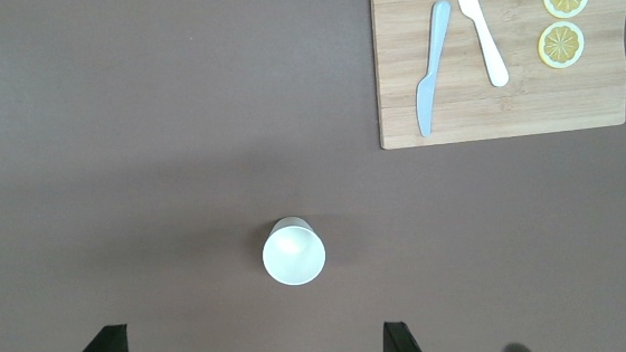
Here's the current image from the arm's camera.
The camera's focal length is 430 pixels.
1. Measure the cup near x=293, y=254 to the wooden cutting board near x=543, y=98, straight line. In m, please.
0.39m
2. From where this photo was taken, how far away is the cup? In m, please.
0.55m
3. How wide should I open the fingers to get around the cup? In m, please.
0.08m
